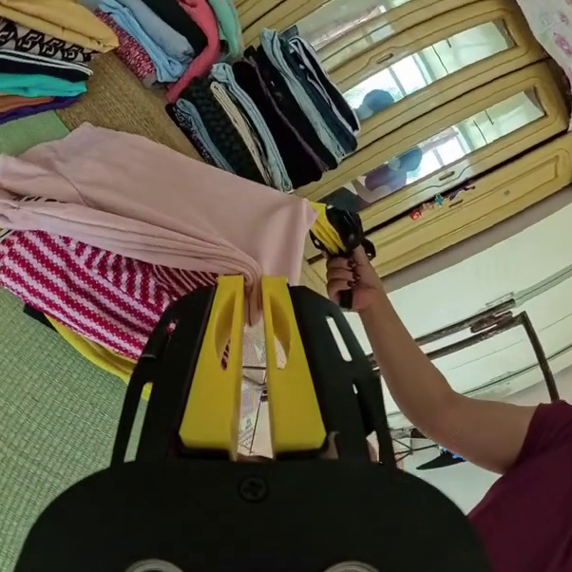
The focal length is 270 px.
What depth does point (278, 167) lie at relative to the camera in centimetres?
90.1

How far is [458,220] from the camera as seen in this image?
1.540 metres

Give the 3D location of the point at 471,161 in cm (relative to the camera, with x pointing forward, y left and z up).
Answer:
(127.8, -111.3, 71.8)

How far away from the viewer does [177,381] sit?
0.072 meters

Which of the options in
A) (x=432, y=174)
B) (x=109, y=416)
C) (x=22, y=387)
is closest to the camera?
(x=22, y=387)

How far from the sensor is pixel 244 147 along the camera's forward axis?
0.828m

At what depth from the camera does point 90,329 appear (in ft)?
0.934

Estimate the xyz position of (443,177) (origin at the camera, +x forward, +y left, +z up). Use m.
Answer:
(1.370, -0.941, 0.628)

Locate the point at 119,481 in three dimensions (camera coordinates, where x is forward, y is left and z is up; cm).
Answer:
(4.2, 3.5, -4.4)

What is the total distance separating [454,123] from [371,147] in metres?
0.531

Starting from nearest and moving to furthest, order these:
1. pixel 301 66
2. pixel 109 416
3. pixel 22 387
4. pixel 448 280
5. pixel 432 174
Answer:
pixel 22 387, pixel 109 416, pixel 301 66, pixel 432 174, pixel 448 280

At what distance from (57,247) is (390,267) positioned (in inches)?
76.05

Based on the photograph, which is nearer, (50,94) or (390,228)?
(50,94)

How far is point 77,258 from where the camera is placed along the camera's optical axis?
0.286m

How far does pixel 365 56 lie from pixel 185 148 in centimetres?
109.5

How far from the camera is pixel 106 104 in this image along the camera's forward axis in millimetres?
541

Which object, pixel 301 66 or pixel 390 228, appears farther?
pixel 390 228

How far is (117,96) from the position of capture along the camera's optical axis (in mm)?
586

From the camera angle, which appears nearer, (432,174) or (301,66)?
(301,66)

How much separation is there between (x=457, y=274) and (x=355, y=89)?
1361 millimetres

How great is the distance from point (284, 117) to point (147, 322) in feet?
2.648

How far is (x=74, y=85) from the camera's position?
0.375m

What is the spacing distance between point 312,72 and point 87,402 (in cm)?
107.2
